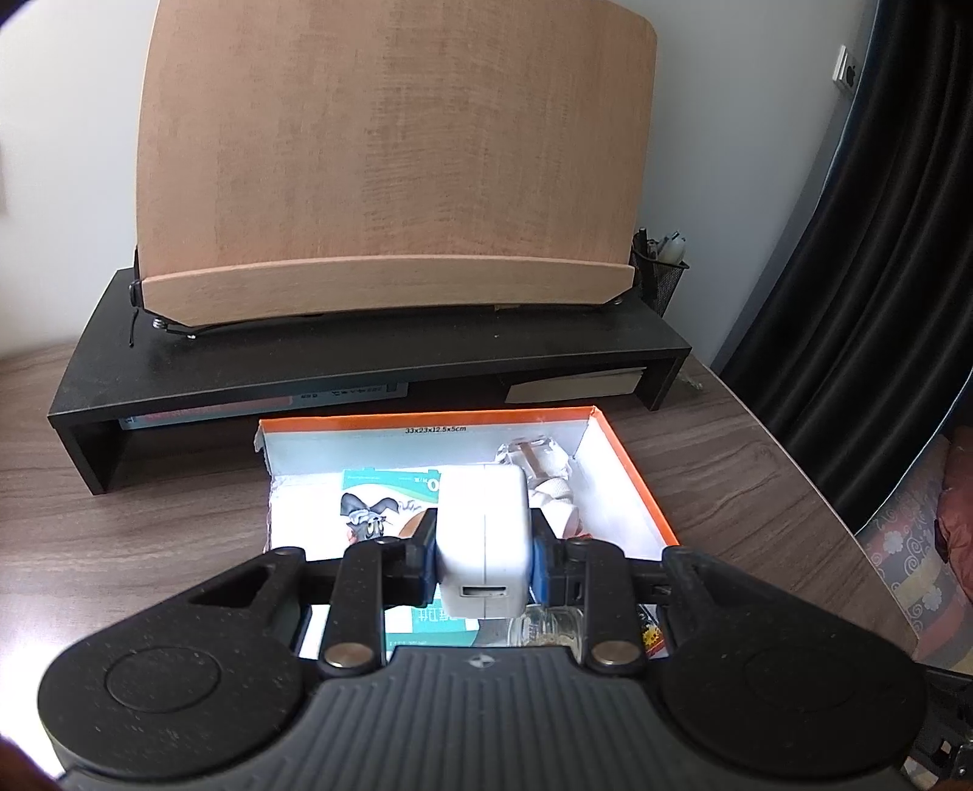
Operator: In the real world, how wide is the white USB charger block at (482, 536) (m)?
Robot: 0.027 metres
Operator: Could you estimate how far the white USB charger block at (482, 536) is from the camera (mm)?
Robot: 125 millimetres
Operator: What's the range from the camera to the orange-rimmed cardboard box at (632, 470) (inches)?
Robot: 11.2 inches
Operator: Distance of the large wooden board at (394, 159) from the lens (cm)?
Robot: 26.3 centimetres
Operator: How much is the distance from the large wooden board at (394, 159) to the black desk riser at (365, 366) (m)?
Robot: 0.141 metres
